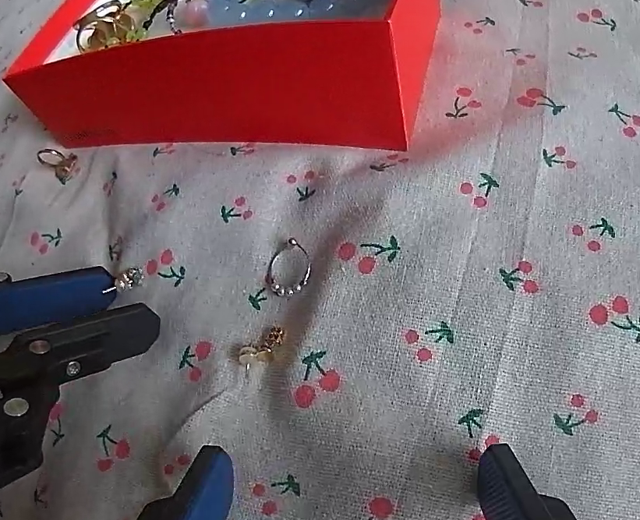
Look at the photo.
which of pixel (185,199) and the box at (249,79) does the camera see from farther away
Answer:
Pixel (185,199).
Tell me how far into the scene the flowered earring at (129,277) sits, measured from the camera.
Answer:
17.4 cm.
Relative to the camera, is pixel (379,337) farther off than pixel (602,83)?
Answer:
No.
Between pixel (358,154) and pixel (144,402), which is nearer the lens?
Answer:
Pixel (144,402).
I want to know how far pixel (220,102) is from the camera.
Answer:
17.0 cm.
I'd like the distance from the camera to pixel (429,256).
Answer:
14.5 cm.
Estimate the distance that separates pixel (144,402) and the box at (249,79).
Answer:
11.4 cm.
